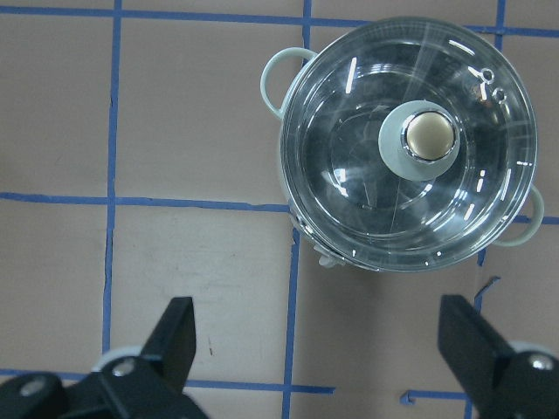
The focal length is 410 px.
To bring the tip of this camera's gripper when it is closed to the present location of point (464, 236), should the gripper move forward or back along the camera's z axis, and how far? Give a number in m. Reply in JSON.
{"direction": "forward", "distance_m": 0.237}

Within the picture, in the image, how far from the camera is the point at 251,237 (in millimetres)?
524

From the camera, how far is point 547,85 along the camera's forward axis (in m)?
0.51

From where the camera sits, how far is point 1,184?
522mm

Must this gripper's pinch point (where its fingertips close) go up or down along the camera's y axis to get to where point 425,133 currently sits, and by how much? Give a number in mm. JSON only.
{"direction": "up", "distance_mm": 97}

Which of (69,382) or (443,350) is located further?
(69,382)

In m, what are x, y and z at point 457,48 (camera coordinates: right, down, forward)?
(0.162, -0.152, 0.388)

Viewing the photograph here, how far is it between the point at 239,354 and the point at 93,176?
0.30 metres

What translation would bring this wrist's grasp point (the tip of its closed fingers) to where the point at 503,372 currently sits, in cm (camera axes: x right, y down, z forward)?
(4.5, 0.4, -5.3)

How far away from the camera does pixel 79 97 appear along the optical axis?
517mm

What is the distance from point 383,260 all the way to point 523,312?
10.58 inches

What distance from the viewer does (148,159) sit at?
52.0cm

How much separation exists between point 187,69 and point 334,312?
0.36 metres

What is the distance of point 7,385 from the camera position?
0.09 metres

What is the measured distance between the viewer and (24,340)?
53.0 centimetres

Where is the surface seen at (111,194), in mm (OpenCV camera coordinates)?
(-224, -18, 522)

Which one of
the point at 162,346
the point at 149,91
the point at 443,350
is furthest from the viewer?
the point at 149,91

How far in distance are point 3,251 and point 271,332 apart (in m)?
0.36

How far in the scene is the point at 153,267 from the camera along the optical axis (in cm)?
52.6

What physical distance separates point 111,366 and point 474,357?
3.88 inches

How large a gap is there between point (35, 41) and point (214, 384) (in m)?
0.49

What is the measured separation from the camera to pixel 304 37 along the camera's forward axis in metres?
0.51

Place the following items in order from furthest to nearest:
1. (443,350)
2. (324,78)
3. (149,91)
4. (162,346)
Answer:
(149,91) > (324,78) > (443,350) > (162,346)

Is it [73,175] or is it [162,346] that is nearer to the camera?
[162,346]

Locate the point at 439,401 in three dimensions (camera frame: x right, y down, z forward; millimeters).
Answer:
(200, 253, 531)

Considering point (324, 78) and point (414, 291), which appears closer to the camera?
point (324, 78)

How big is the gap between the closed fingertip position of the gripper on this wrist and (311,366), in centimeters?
40.7
